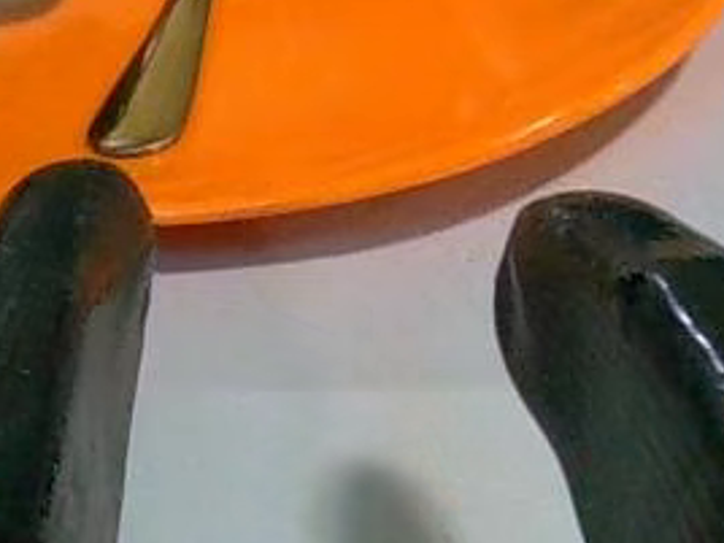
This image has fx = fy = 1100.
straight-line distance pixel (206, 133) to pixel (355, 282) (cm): 5
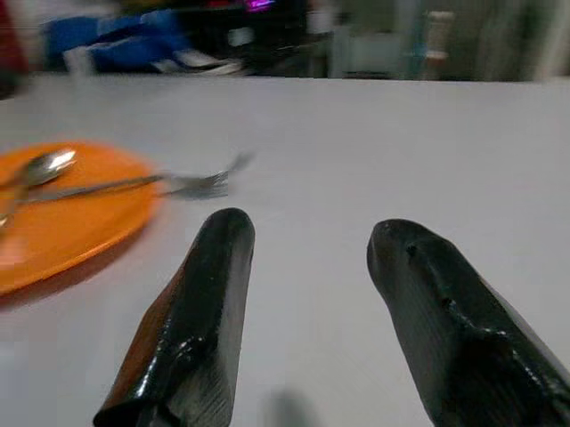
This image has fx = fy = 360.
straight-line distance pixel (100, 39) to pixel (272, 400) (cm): 94
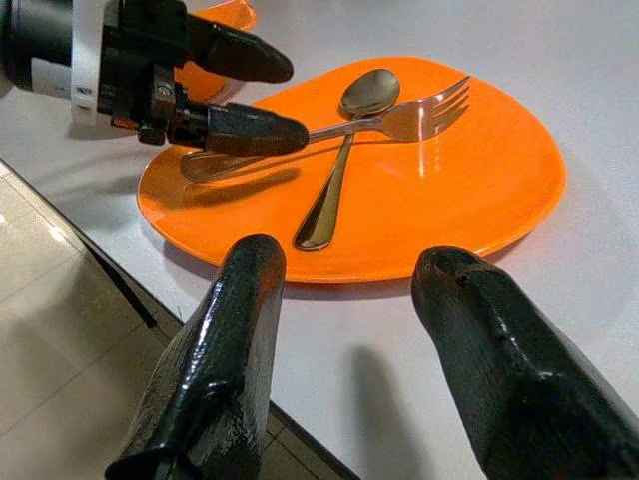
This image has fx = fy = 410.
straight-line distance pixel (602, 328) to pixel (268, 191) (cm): 18
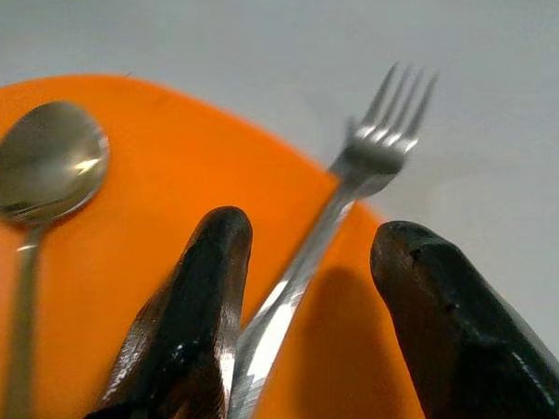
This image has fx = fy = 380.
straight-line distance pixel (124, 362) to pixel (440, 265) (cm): 6
